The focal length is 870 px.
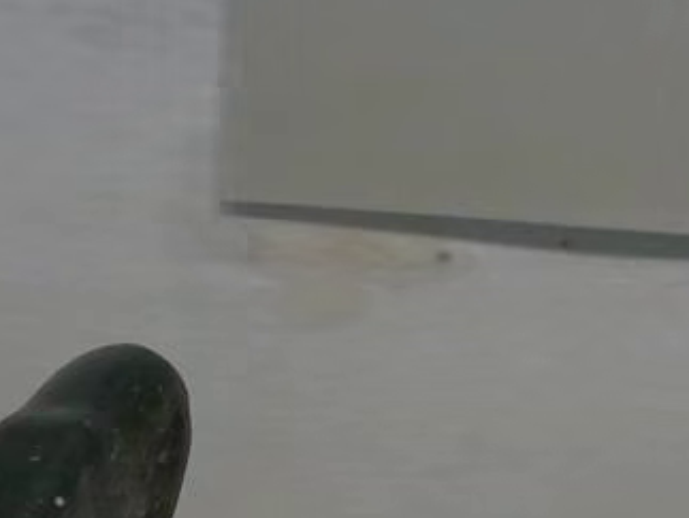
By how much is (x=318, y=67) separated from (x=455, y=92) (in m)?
0.05

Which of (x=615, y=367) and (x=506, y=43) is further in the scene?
(x=615, y=367)

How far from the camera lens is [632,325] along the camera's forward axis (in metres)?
0.34

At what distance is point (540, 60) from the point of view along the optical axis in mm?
301

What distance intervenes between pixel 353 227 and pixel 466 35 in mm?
78

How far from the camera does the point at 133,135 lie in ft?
1.01

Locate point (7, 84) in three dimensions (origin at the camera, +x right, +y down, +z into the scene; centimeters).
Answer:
(-11.2, -5.8, 30.2)

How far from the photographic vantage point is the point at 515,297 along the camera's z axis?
33.4 cm

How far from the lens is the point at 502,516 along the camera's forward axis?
36.9cm

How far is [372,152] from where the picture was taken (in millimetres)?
312

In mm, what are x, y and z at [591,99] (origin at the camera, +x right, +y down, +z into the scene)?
(87, -56, 306)

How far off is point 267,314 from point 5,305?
0.317 ft

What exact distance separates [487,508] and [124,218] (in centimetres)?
19.2

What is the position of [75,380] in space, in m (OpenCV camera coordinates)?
(-0.027, 0.012, 0.087)

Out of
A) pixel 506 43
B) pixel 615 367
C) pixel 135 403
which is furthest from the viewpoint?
pixel 615 367

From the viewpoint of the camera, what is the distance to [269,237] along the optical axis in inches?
12.70

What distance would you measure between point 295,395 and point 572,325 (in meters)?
0.11

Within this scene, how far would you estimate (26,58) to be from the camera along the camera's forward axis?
0.980ft

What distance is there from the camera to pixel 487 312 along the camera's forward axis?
336 millimetres

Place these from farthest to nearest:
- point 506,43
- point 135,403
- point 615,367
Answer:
point 615,367 > point 506,43 > point 135,403

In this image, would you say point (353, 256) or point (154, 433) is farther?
point (353, 256)

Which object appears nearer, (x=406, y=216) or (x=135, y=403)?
(x=135, y=403)

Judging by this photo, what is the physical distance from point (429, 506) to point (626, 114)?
0.18 m
